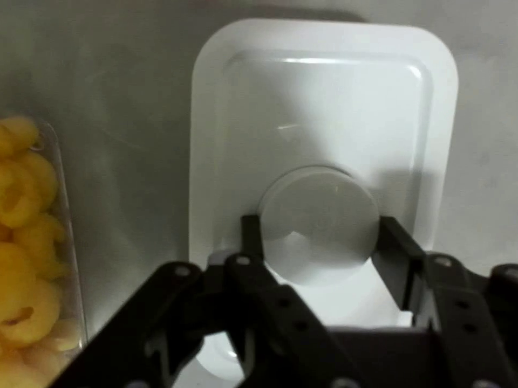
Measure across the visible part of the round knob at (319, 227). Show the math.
Physical size ≈ 5.1 cm
Edge pixels: (311, 167), (328, 282)
Size in pixels = √((328 − 311)² + (282 − 167)²) = 116 px
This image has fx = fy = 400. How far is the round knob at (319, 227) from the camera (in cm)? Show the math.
Depth = focal length × physical size ÷ size in pixels = 400 × 5.1 ÷ 116 = 17.6 cm
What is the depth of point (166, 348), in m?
0.099
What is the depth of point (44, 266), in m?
0.185
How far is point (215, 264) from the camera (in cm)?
13.4
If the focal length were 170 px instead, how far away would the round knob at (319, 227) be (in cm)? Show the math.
Depth = focal length × physical size ÷ size in pixels = 170 × 5.1 ÷ 116 = 7.5 cm
